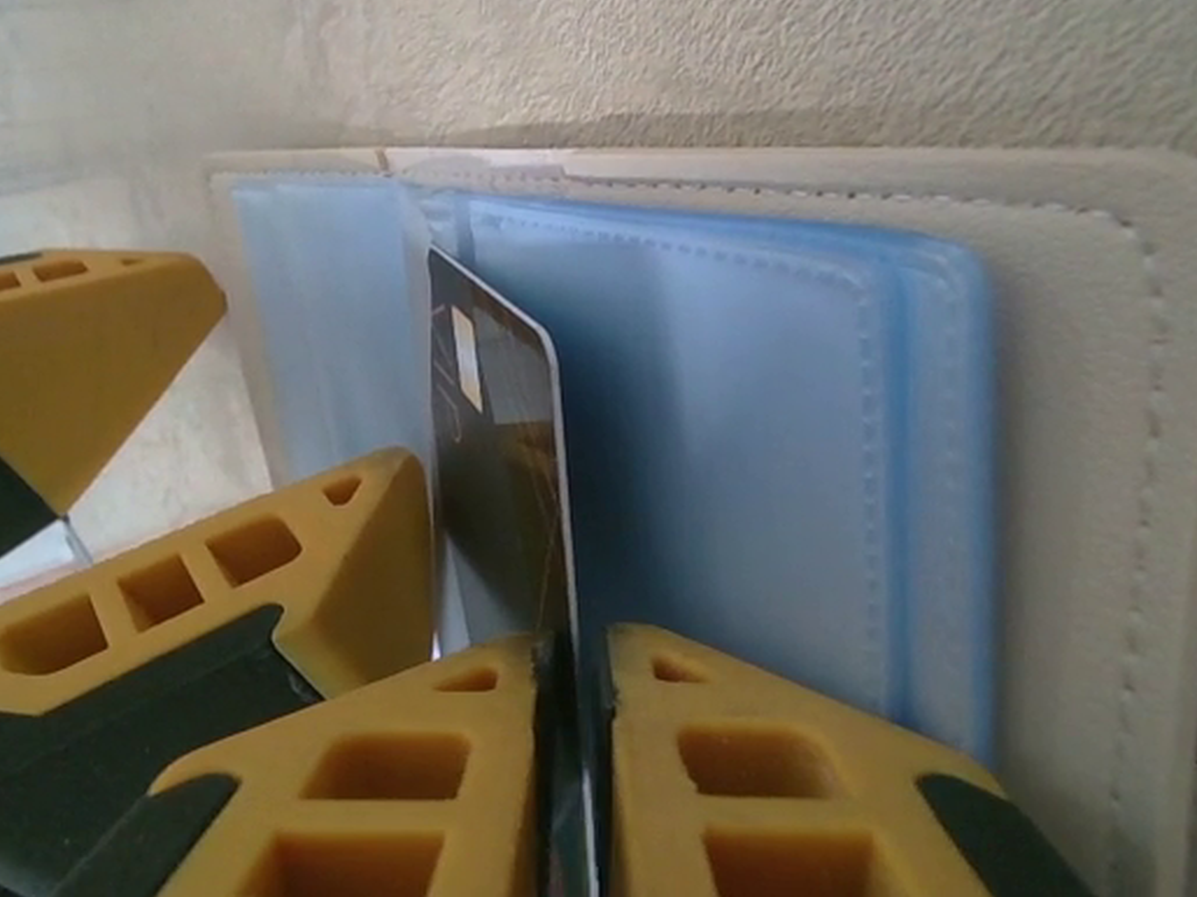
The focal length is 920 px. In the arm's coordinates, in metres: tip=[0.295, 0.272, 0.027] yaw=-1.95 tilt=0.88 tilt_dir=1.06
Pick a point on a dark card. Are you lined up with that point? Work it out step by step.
Dark card: at (501, 462)
Where the gripper would land if lowered straight down: (578, 670)
Gap right in the picture ≈ -0.020 m
Gap up in the picture ≈ 0.013 m
Picture right, in the arm's axes = (cos(yaw), sin(yaw)) = (cos(-1.95), sin(-1.95)) = (-0.370, -0.929)
Picture up, in the arm's axes = (-sin(yaw), cos(yaw)) = (0.929, -0.370)
Move = gap right × picture right + gap up × picture up = -0.020 × (-0.370, -0.929) + 0.013 × (0.929, -0.370) = (0.019, 0.014) m
Target = tip + move = (0.295, 0.272) + (0.019, 0.014) = (0.314, 0.286) m
Distance to move = √(0.019² + 0.014²) = 0.024 m
Lined up (within 0.02 m)? 0.024 ≥ 0.02, so no
